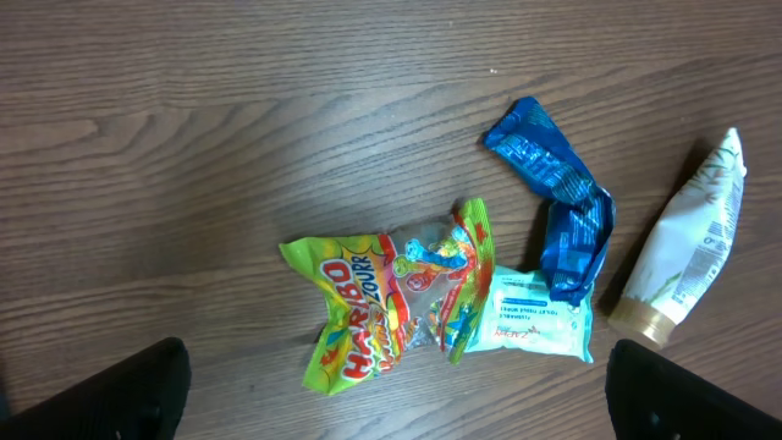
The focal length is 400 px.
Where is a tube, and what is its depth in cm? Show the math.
Location: (688, 245)
Endpoints: (640, 334), (741, 149)
Size in pixels = √((741 − 640)² + (334 − 149)²) = 211 px
True size ≈ 19.9 cm
Distance from the camera = focal length × true size ÷ size in pixels = 400 × 19.9 ÷ 211 = 37.7 cm
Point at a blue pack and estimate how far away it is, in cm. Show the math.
Location: (526, 138)
Endpoints: (518, 102), (594, 279)
Size in pixels = √((594 − 518)² + (279 − 102)²) = 193 px
True size ≈ 16.1 cm
Distance from the camera = focal length × true size ÷ size in pixels = 400 × 16.1 ÷ 193 = 33.4 cm
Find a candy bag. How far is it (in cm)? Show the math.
Location: (530, 323)
Endpoints: (530, 351), (537, 271)
Size in pixels = √((537 − 530)² + (351 − 271)²) = 80 px
True size ≈ 7.0 cm
Distance from the camera = focal length × true size ÷ size in pixels = 400 × 7.0 ÷ 80 = 35.0 cm
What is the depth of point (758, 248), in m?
0.422
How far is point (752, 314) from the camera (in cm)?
43.2
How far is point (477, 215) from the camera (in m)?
0.323
